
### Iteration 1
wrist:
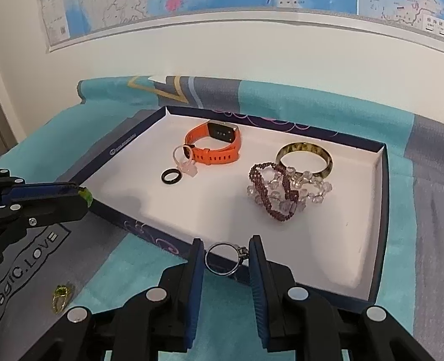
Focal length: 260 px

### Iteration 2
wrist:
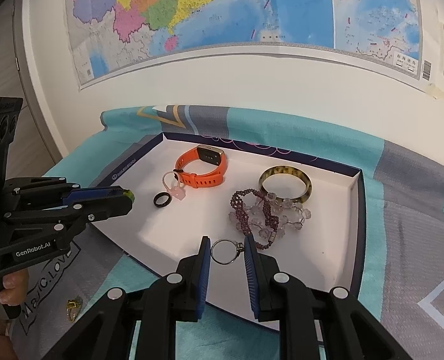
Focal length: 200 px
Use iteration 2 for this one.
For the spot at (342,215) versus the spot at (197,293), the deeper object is the spot at (342,215).
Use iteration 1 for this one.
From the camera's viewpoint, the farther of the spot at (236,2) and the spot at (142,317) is the spot at (236,2).
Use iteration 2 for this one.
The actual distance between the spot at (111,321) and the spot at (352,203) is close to 229 millimetres.
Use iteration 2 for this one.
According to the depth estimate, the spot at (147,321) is 50 millimetres from the camera.
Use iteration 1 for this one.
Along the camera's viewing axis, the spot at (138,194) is 264 millimetres out.
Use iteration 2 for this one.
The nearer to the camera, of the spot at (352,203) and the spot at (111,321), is the spot at (111,321).
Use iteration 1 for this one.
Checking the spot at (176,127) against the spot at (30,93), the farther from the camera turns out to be the spot at (30,93).
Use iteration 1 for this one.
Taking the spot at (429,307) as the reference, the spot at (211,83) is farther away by 257 millimetres.
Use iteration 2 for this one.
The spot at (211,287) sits 144 millimetres from the camera.
